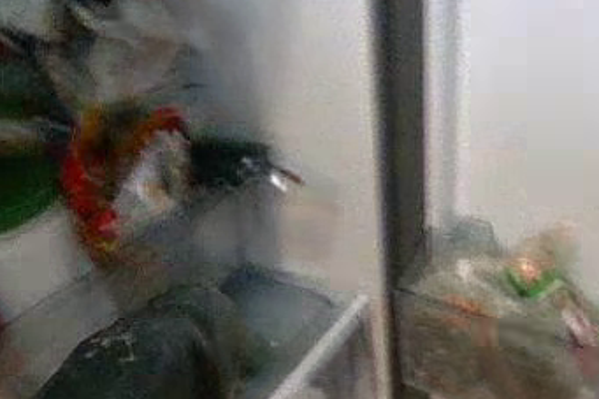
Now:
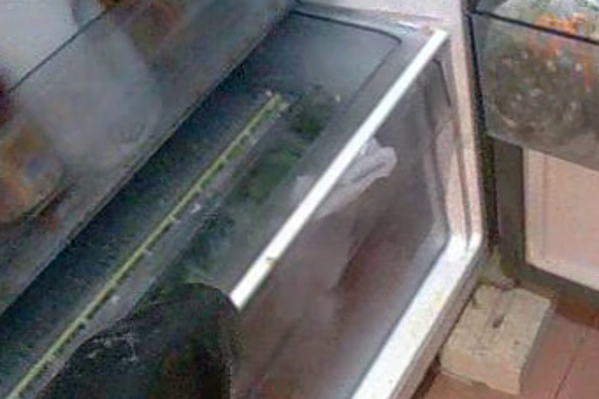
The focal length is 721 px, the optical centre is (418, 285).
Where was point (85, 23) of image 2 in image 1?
[76, 275]
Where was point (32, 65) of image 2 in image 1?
[28, 306]
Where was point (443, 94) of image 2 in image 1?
[363, 346]
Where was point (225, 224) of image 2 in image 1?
out of view
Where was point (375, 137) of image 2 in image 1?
[305, 380]
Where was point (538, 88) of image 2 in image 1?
[444, 348]
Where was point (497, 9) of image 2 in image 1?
[413, 287]
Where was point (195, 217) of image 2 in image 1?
out of view
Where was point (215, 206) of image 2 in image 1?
out of view
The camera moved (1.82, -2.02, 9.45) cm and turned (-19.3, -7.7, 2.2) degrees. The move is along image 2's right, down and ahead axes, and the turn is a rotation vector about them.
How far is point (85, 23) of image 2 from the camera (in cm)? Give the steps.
In image 1: (76, 275)
Lens distortion: small
Corrected for the turn = (76, 275) rotated by (19.3, 7.7, -2.2) degrees = (168, 40)
Shift in x = 168 - 85 = 83 px
Pixels from centre = 168 - 418 = -250 px
Depth = (focal length × move right - pixels from centre × move ahead) / shift = (721 × 1.82 - (-250) × 9.45) / 83 = (1312.22 - (-2362.5)) / 83 = 3674.72 / 83 = 44.3 cm
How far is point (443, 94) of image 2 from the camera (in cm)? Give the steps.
In image 1: (363, 346)
Lens distortion: small
Corrected for the turn = (363, 346) rotated by (19.3, 7.7, -2.2) degrees = (458, 99)
Shift in x = 458 - 443 = 15 px
Pixels from centre = 458 - 418 = 40 px
Depth = (focal length × move right - pixels from centre × move ahead) / shift = (721 × 1.82 - 40 × 9.45) / 15 = (1312.22 - 378) / 15 = 934.22 / 15 = 62.3 cm
